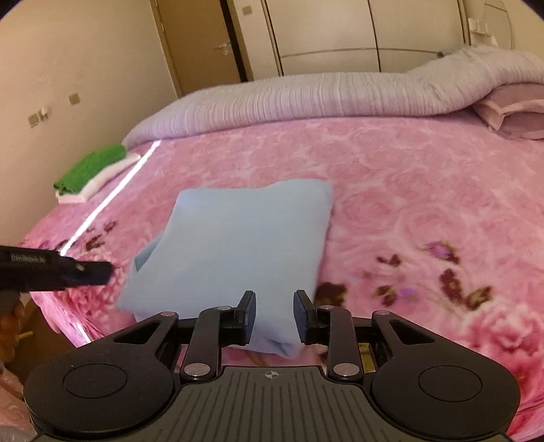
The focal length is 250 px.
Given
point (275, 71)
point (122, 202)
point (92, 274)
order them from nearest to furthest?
point (92, 274) < point (122, 202) < point (275, 71)

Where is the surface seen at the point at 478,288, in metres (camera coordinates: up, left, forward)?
(-0.054, -0.225, 0.203)

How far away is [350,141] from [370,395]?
0.644 metres

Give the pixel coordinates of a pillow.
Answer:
(511,119)

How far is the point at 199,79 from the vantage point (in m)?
1.953

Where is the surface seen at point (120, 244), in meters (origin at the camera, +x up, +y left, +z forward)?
(-0.013, 0.277, 0.418)

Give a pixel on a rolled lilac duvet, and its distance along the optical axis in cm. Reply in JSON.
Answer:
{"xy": [306, 99], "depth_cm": 75.3}

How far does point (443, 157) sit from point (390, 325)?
1.791ft

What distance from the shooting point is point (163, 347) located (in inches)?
2.79

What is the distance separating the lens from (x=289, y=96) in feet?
2.541

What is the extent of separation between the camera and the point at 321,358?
0.204 metres

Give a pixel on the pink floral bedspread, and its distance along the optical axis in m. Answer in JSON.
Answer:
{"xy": [408, 190], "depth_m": 0.376}

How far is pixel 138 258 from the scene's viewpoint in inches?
11.98

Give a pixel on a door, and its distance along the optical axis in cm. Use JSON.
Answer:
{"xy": [204, 44], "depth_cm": 170.2}

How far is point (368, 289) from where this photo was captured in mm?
246

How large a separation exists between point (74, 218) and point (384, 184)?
2.591 feet

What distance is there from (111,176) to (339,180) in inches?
30.36

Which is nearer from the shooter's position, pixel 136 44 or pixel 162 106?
pixel 136 44

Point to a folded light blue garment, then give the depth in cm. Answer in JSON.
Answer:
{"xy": [235, 245], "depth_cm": 28.8}

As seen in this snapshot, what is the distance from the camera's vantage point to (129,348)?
0.062 metres

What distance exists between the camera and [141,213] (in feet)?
1.657

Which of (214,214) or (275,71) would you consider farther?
(275,71)
